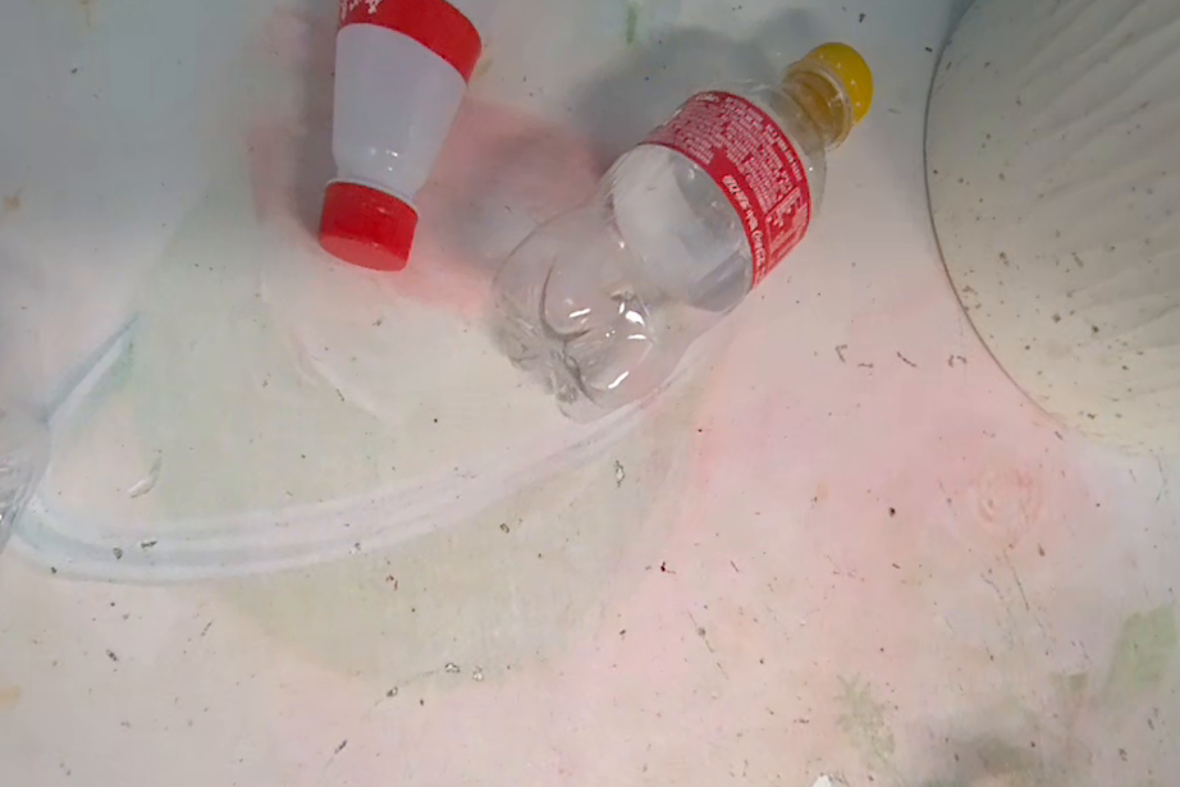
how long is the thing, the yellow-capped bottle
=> 16.3 cm
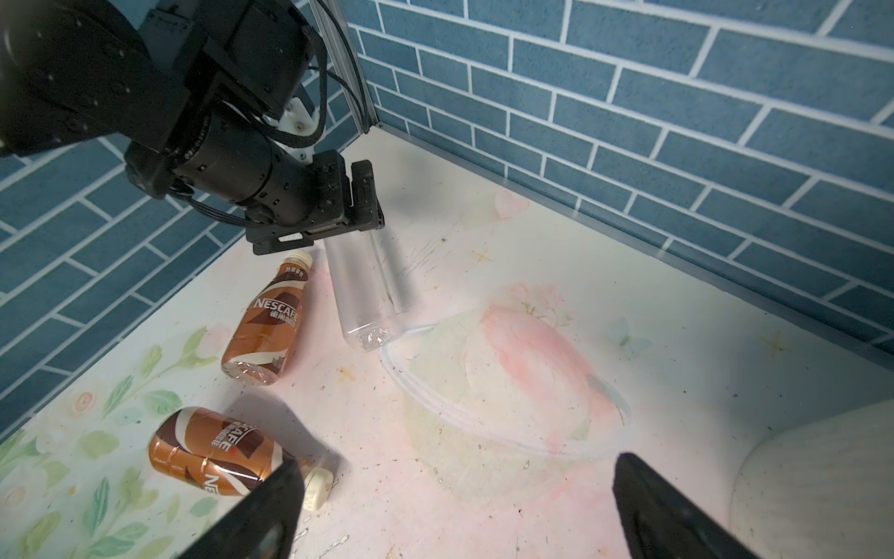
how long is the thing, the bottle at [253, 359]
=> 16.6 cm
